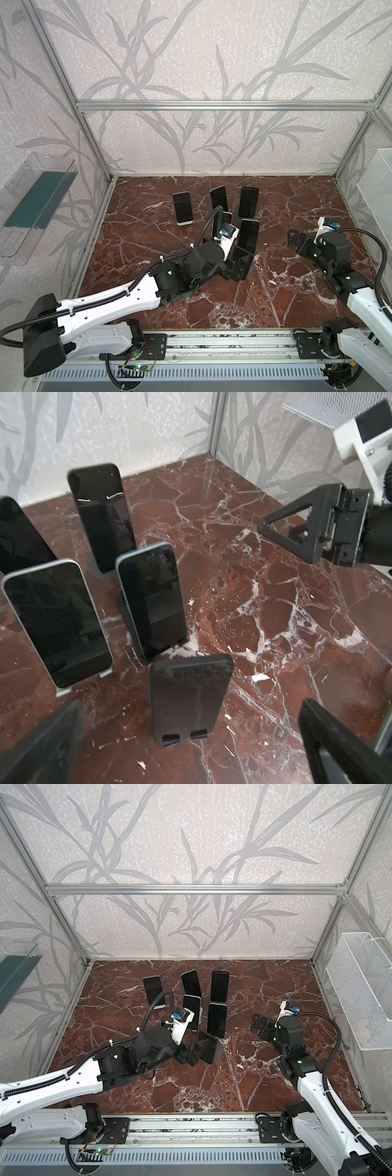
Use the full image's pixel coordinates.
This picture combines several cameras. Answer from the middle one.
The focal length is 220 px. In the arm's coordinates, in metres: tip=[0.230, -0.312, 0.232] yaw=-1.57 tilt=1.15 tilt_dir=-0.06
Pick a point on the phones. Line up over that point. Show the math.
Phones: pixel (56, 622)
Where the gripper would land: (165, 755)
Error right in the image ≈ -0.131 m
Error up in the image ≈ 0.106 m
Image right, in the arm's axes = (cos(yaw), sin(yaw)) = (cos(-1.57), sin(-1.57)) = (0.001, -1.000)
Image up, in the arm's axes = (-sin(yaw), cos(yaw)) = (1.000, 0.001)
Move = error right × image right + error up × image up = -0.131 × (0.001, -1.000) + 0.106 × (1.000, 0.001) = (0.106, 0.131) m
Target = tip + move = (0.230, -0.312) + (0.106, 0.131) = (0.336, -0.181) m
Length of the move = √(0.106² + 0.131²) = 0.169 m
Lined up already (within 0.02 m)? 0.169 ≥ 0.02, so no
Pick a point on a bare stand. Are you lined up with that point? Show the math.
Bare stand: pixel (189, 683)
Where the gripper would land: (165, 755)
Error right in the image ≈ 0.012 m
Error up in the image ≈ 0.039 m
Image right, in the arm's axes = (cos(yaw), sin(yaw)) = (cos(-1.57), sin(-1.57)) = (0.001, -1.000)
Image up, in the arm's axes = (-sin(yaw), cos(yaw)) = (1.000, 0.001)
Move = error right × image right + error up × image up = 0.012 × (0.001, -1.000) + 0.039 × (1.000, 0.001) = (0.039, -0.012) m
Target = tip + move = (0.230, -0.312) + (0.039, -0.012) = (0.269, -0.324) m
Length of the move = √(0.039² + (-0.012)²) = 0.041 m
Lined up (within 0.02 m)? 0.041 ≥ 0.02, so no
